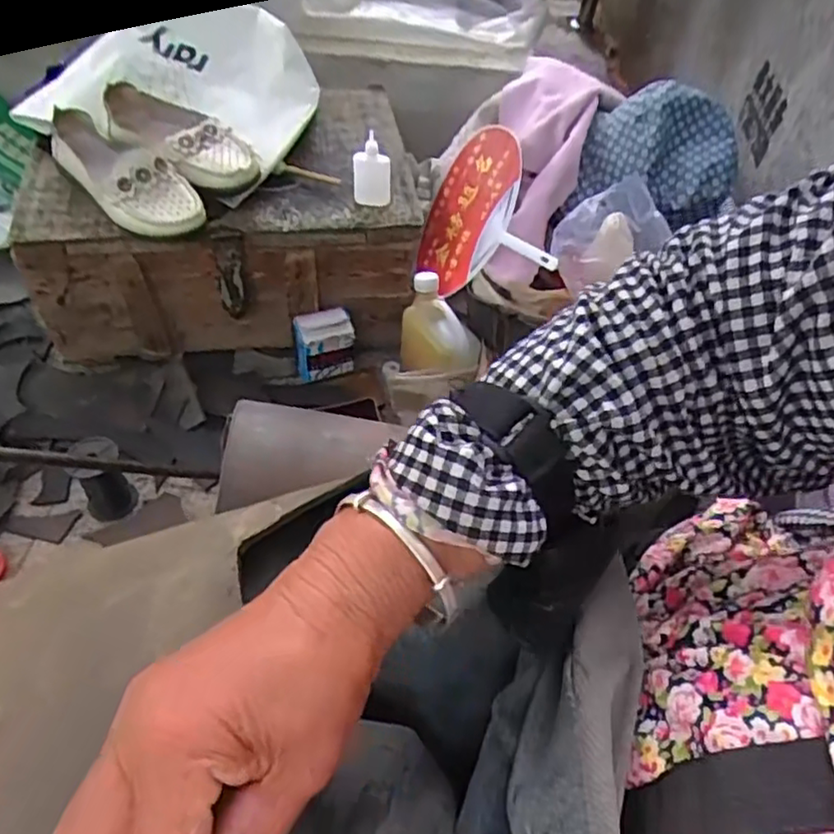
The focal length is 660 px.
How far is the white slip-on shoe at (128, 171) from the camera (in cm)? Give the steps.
Edges: (50, 141), (202, 225)
Physical size across the view ≈ 20.3 cm
Size in the image = √((202 - 50)² + (225 - 141)²) = 174 px
Depth = focal length × physical size / size in the image = 660 × 20.3 / 174 = 77.0 cm
